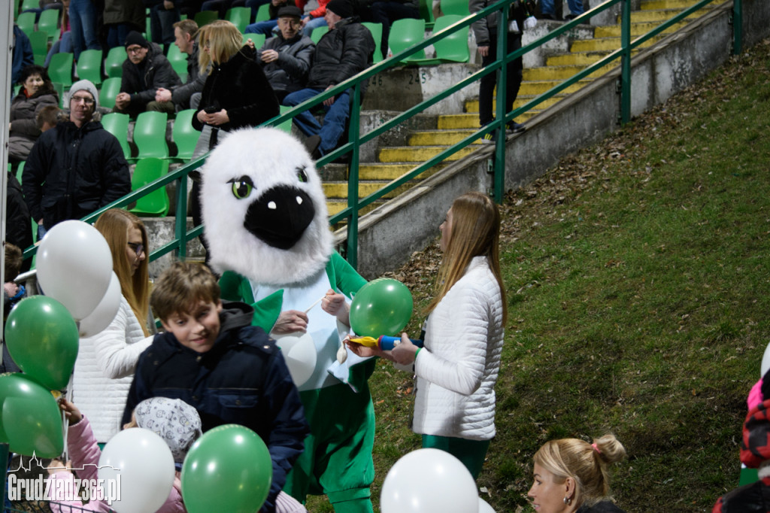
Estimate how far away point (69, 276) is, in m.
6.621
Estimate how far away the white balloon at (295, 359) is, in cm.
741.0
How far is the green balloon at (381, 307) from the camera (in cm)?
717.6
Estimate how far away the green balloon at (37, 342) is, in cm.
599.6
